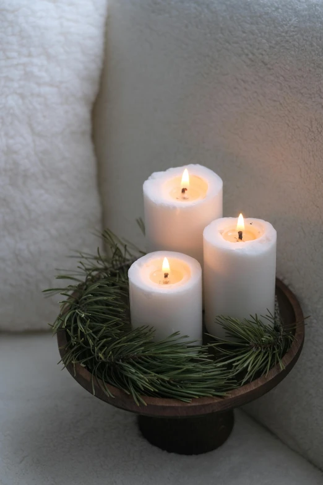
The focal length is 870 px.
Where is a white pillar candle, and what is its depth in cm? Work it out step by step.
Pixel: (237, 270)
Edge pixels: (223, 337), (241, 215)
Size in pixels = sqrt((241 - 223)^2 + (337 - 215)^2) = 123 px
True size ≈ 11.3 cm
Depth = focal length * true size / size in pixels = 870 * 11.3 / 123 = 79.9 cm
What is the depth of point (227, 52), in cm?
90.5
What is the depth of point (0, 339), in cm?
105.7
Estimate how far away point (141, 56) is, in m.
0.995
